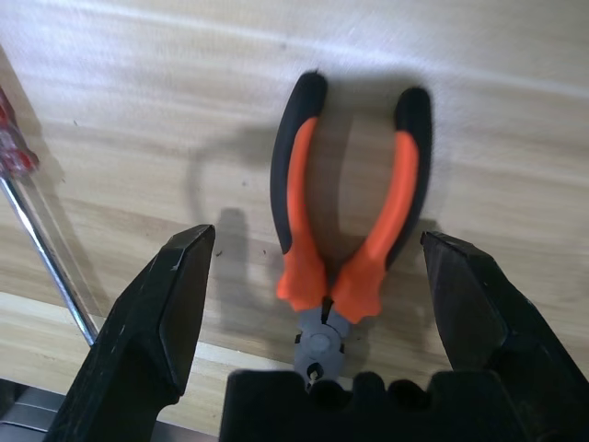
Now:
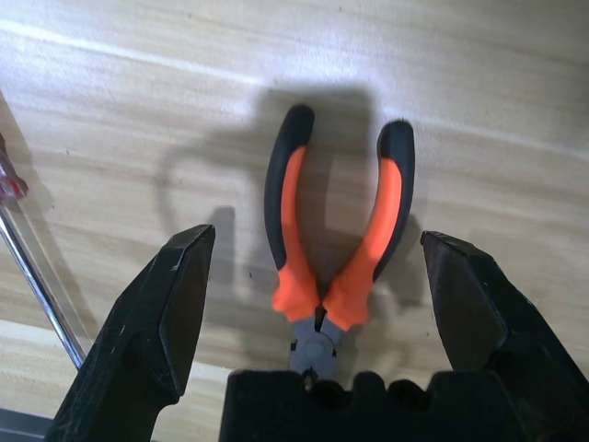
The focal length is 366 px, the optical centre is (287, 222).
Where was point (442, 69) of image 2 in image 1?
[481, 9]
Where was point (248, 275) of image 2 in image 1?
[262, 252]
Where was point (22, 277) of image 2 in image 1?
[36, 253]
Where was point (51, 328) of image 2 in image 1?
[66, 306]
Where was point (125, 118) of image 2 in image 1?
[131, 84]
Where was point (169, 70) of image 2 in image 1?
[175, 29]
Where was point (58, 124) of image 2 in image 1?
[66, 94]
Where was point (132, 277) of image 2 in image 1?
[143, 254]
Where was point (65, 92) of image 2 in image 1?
[71, 59]
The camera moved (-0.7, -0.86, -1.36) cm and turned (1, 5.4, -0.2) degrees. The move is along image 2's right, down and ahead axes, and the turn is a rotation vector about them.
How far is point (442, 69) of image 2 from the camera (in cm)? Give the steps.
Same point in image 1: (481, 9)
Lens distortion: small
With the camera's turn undone = (481, 9) rotated by (-1, -5.4, 0.2) degrees = (438, 27)
Shift in y = 27 − 69 = -42 px
Pixels from centre = 27 − 222 = -195 px
Depth = (focal length × move down − pixels from centre × move ahead) ÷ shift = (366 × (-0.86) − (-195) × (-1.36)) ÷ (-42) = (-314.76 − 265.2) ÷ (-42) = -579.96 ÷ (-42) = 13.8 cm
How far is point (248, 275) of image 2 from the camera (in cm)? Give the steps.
Same point in image 1: (262, 252)
Lens distortion: small
With the camera's turn undone = (262, 252) rotated by (-1, -5.4, 0.2) degrees = (227, 259)
Shift in x = 227 − 248 = -21 px
Pixels from centre = 227 − 287 = -60 px
Depth = (focal length × move right − pixels from centre × move ahead) ÷ shift = (366 × (-0.7) − (-60) × (-1.36)) ÷ (-21) = (-256.2 − 81.6) ÷ (-21) = -337.8 ÷ (-21) = 16.1 cm
